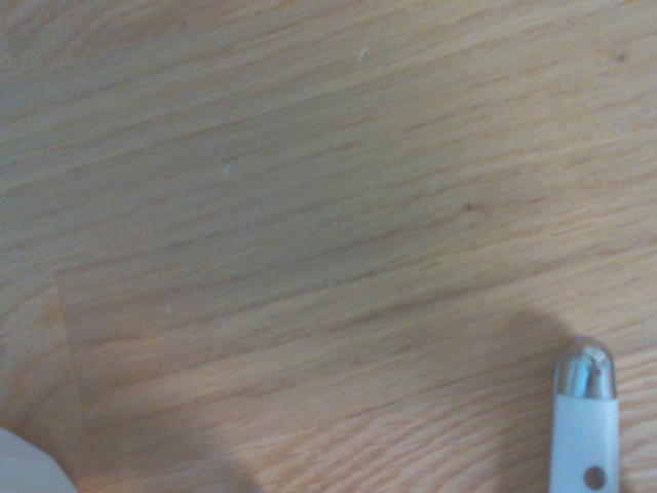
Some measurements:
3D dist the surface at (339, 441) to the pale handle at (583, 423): 5.5 centimetres
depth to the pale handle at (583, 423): 13.7 centimetres
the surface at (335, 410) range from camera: 15.0 centimetres
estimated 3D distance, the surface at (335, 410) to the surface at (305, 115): 7.2 centimetres
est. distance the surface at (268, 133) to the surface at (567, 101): 7.2 centimetres
